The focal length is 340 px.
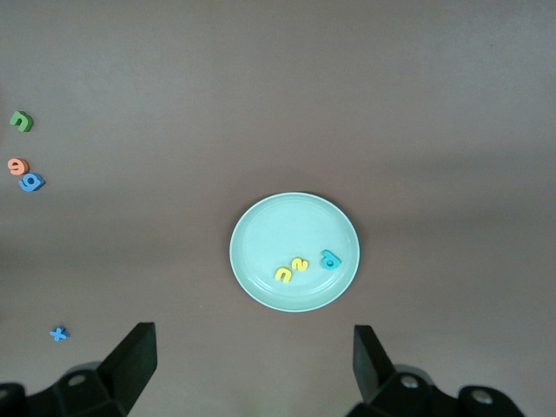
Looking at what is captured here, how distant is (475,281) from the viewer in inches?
21.02

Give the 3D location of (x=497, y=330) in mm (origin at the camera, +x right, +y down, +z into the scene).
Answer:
(363, 202, 556)

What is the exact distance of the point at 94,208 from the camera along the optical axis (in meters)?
0.536

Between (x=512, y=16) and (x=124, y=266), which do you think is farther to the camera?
(x=124, y=266)

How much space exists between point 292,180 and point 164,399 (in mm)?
492

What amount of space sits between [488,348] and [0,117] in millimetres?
865

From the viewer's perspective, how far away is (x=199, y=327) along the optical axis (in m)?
0.589

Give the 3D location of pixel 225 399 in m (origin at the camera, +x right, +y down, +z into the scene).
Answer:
(-0.104, 0.359, 0.632)

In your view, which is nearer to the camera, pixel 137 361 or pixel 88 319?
pixel 137 361

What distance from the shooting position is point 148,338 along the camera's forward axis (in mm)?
142

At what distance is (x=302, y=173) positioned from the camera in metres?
0.501

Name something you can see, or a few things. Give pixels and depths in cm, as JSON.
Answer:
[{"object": "green plate", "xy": [261, 244], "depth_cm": 53.3}]

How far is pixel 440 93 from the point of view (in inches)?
18.08

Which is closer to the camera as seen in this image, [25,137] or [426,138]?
[426,138]

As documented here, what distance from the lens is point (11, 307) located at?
598mm

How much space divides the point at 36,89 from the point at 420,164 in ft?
1.875

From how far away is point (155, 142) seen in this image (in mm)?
500

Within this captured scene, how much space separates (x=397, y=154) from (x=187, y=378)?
54.1 centimetres
